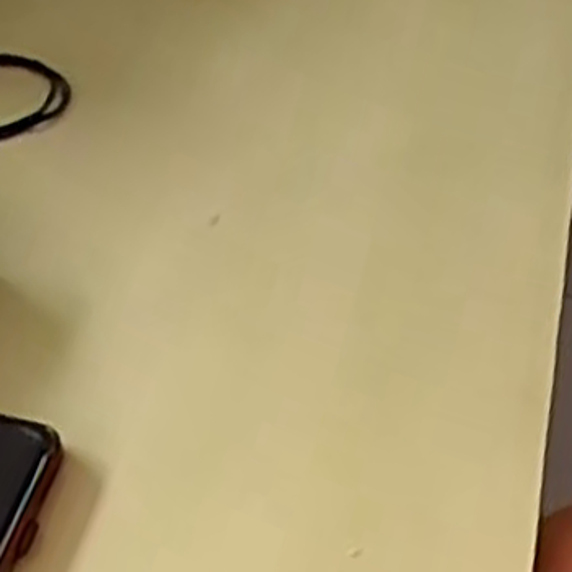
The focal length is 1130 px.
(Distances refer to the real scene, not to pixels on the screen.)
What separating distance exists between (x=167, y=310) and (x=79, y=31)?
0.167 metres

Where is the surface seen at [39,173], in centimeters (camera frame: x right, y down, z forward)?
(-10.6, -4.8, 47.9)

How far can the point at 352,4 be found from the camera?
0.537 meters

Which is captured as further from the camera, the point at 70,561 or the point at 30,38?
the point at 30,38

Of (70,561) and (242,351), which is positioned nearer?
(70,561)

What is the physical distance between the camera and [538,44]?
0.542m

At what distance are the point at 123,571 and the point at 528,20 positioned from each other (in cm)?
32.6

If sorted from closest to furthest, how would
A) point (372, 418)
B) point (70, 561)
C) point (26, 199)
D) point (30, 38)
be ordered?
1. point (70, 561)
2. point (372, 418)
3. point (26, 199)
4. point (30, 38)

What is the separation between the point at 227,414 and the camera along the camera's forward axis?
0.416 metres

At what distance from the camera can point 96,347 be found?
1.402 feet

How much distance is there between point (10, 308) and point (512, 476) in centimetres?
19.9

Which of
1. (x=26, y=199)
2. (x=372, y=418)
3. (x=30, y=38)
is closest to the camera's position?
(x=372, y=418)

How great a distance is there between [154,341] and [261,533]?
0.086m

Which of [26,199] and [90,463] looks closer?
[90,463]

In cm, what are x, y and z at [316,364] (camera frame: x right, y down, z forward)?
(1.2, 2.9, 43.1)

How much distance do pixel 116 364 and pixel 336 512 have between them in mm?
98

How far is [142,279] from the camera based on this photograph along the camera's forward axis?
1.477 ft

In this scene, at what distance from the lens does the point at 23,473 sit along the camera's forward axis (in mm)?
382

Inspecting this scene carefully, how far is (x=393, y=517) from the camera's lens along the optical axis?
0.394 m

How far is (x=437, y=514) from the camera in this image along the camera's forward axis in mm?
393

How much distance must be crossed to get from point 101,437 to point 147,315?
0.056 metres

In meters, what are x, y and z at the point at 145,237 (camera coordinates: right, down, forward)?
(-0.058, -0.020, 0.467)

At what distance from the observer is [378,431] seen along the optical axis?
16.34 inches
